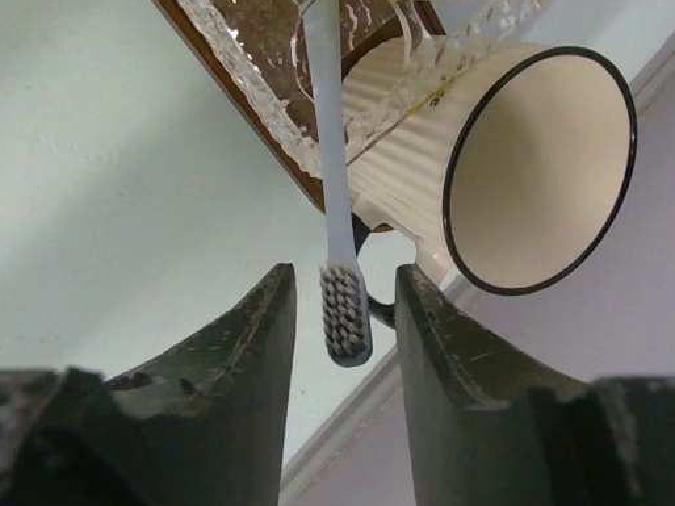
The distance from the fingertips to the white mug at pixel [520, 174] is 9.8 centimeters.
